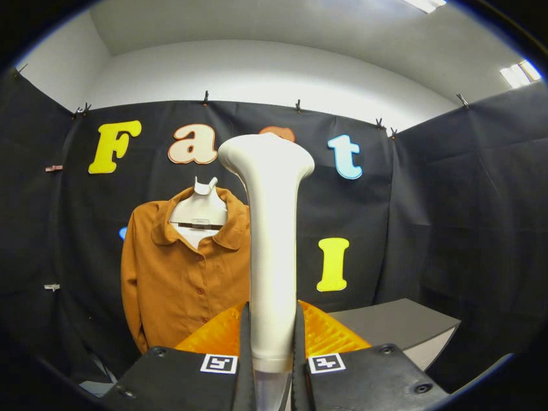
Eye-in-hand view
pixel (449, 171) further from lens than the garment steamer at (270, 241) yes
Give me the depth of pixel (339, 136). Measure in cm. 110.7 cm
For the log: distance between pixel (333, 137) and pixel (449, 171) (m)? 0.679 m
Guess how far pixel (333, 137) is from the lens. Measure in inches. 43.1 in
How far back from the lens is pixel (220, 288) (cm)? 46.9 cm
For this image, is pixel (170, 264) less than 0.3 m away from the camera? no
